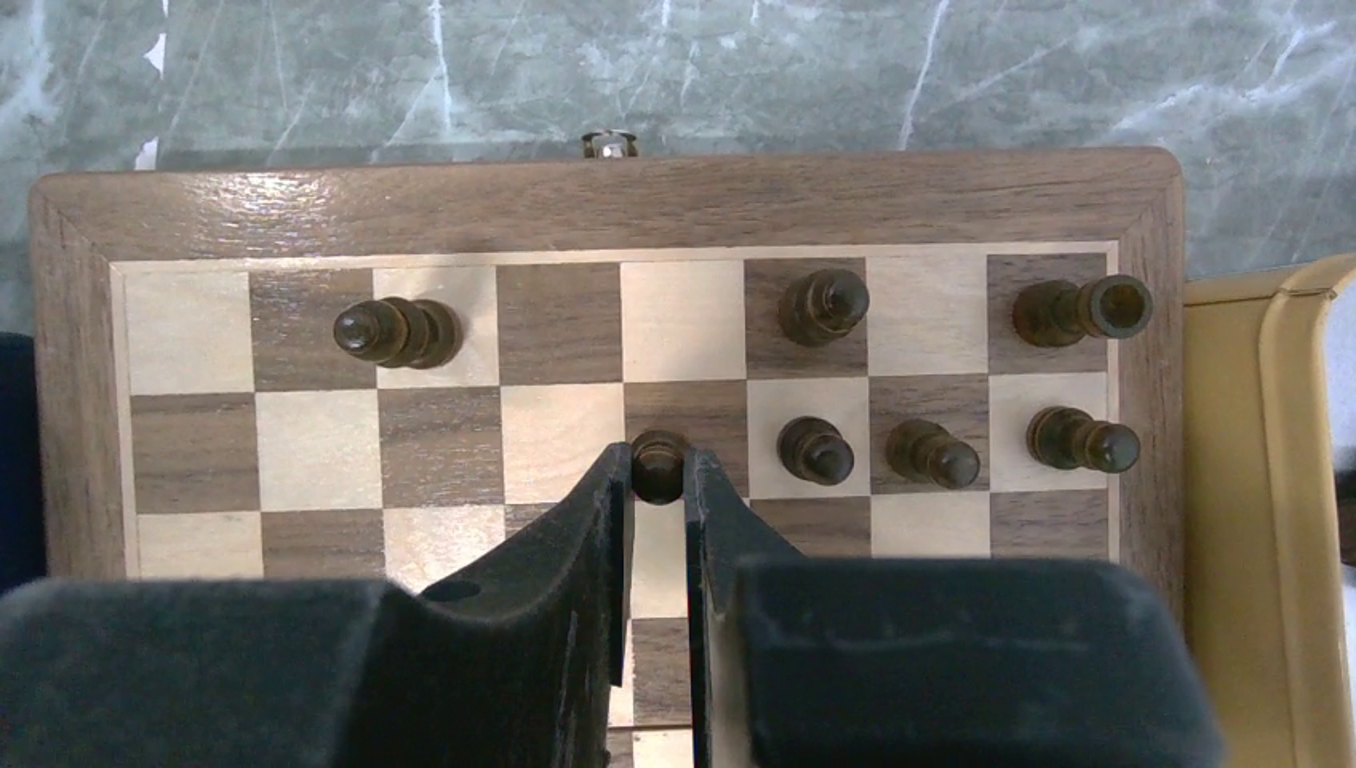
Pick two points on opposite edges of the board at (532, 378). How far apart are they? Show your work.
Real size ≈ 28.6 cm
Edges: (43, 378), (1179, 378)
Size in the image = 1179 − 43 = 1136 px
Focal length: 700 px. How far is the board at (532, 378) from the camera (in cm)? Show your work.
Depth = focal length × real size / size in the image = 700 × 28.6 / 1136 = 17.6 cm
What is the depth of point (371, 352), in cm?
13.5
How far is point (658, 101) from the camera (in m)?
0.195
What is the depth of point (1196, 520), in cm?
17.8
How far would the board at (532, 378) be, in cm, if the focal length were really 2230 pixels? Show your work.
Depth = focal length × real size / size in the image = 2230 × 28.6 / 1136 = 56.1 cm
